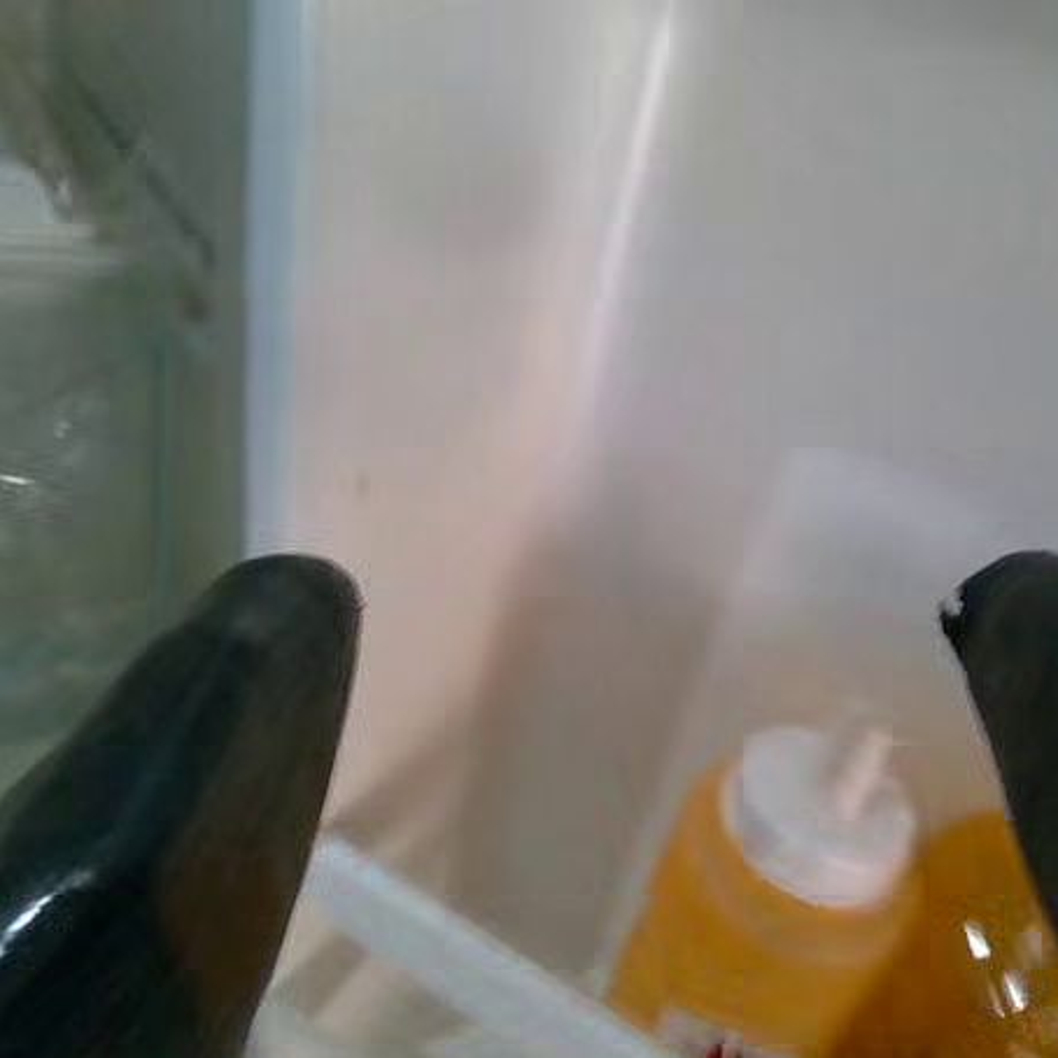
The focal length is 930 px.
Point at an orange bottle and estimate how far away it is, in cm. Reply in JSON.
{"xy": [770, 982], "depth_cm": 16.8}
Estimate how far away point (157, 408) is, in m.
0.35
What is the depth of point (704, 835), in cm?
17.9
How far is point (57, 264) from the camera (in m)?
0.30
